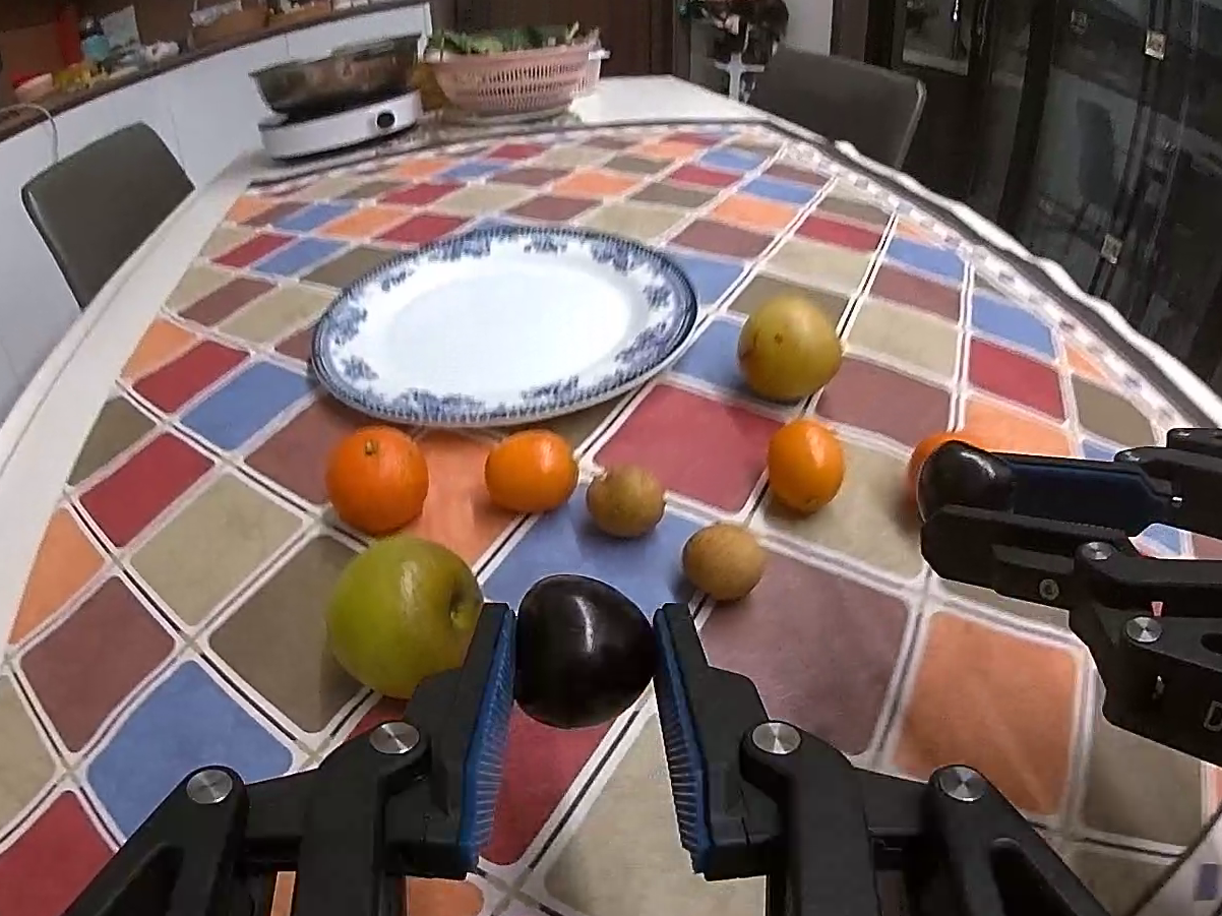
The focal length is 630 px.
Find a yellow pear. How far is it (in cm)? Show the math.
Position in the image: (787, 349)
Opposite edges: (751, 314), (823, 386)
Size in the image = √((823 - 751)² + (386 - 314)²) = 102 px
Actual size ≈ 4.6 cm
Distance from the camera = focal length · actual size / size in the image = 630 · 4.6 / 102 = 28.4 cm
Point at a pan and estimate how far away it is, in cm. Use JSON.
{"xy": [343, 99], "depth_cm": 70.1}
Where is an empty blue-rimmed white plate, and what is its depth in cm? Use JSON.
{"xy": [504, 321], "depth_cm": 34.9}
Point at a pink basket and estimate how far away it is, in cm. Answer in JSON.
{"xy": [513, 70], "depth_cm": 69.8}
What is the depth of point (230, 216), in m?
0.586
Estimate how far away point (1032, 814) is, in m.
0.135
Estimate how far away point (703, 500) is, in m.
0.244
